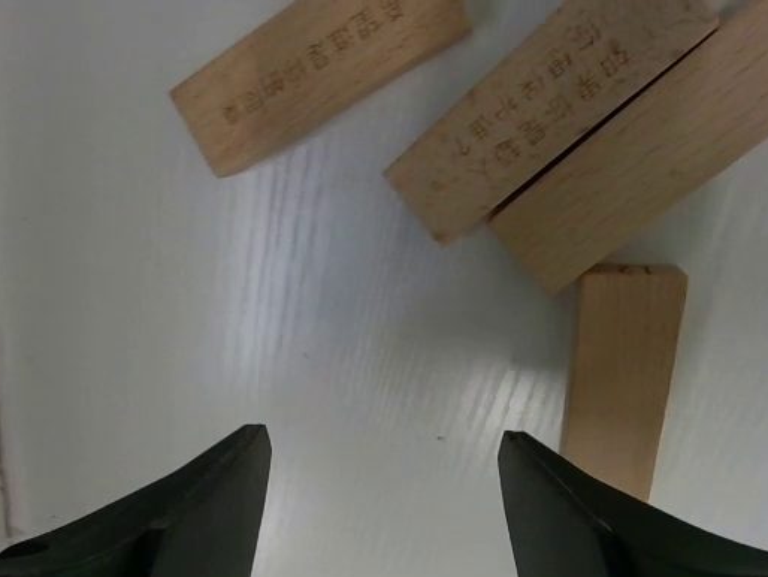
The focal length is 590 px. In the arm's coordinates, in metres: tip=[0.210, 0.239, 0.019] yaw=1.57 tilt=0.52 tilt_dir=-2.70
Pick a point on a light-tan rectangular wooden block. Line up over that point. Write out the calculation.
Light-tan rectangular wooden block: pixel (598, 51)
Going straight down, the gripper lands at: (405, 394)
Error right in the picture ~ 0.043 m
Error up in the picture ~ 0.091 m
Picture right, in the arm's axes = (cos(yaw), sin(yaw)) = (cos(1.57), sin(1.57)) = (0.001, 1.000)
Picture up, in the arm's axes = (-sin(yaw), cos(yaw)) = (-1.000, 0.001)
Move = error right * picture right + error up * picture up = 0.043 * (0.001, 1.000) + 0.091 * (-1.000, 0.001) = (-0.091, 0.043) m
New position = tip + move = (0.210, 0.239) + (-0.091, 0.043) = (0.119, 0.282) m
Distance to move = sqrt((-0.091)**2 + 0.043**2) = 0.101 m
Lined up to begin with (within 0.02 m)? 0.101 >= 0.02, so no
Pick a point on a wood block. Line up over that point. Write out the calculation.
Wood block: pixel (323, 53)
Going straight down, the gripper lands at: (405, 394)
Error right in the picture ~ -0.018 m
Error up in the picture ~ 0.092 m
Picture right, in the arm's axes = (cos(yaw), sin(yaw)) = (cos(1.57), sin(1.57)) = (0.001, 1.000)
Picture up, in the arm's axes = (-sin(yaw), cos(yaw)) = (-1.000, 0.001)
Move = error right * picture right + error up * picture up = -0.018 * (0.001, 1.000) + 0.092 * (-1.000, 0.001) = (-0.092, -0.018) m
New position = tip + move = (0.210, 0.239) + (-0.092, -0.018) = (0.118, 0.221) m
Distance to move = sqrt((-0.092)**2 + (-0.018)**2) = 0.094 m
Lined up to begin with (within 0.02 m)? 0.094 >= 0.02, so no
